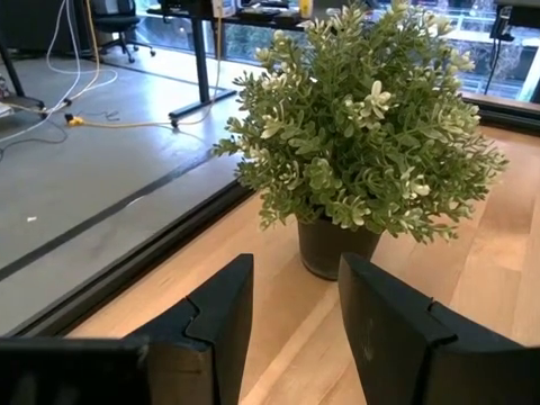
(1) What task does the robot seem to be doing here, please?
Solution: Reaching toward a potted plant
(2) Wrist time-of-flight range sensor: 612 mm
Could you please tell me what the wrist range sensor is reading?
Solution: 612 mm
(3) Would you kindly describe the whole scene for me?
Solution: A leafy green plant with pale flowers stands in a dark pot on a light wooden surface, with two black gripper fingers in front of it. Behind it is a room with a grey floor, where cables, desk legs and a wheeled office chair can be seen. Large windows let in daylight at the back.
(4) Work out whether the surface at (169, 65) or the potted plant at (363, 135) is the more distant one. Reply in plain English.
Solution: The more distant is the surface at (169, 65).
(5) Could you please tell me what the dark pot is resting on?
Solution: The dark pot is resting on a light wooden surface.
